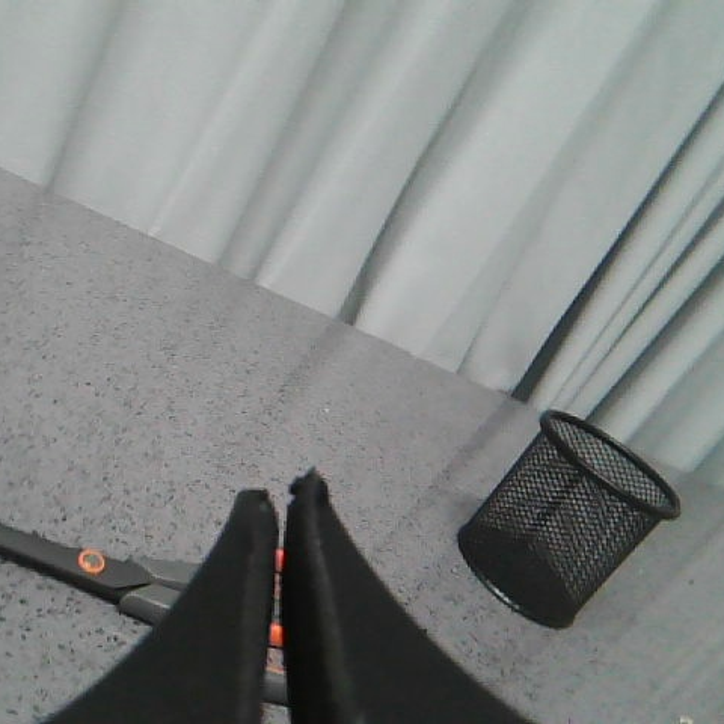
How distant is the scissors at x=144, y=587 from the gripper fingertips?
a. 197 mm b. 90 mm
a. 197 mm

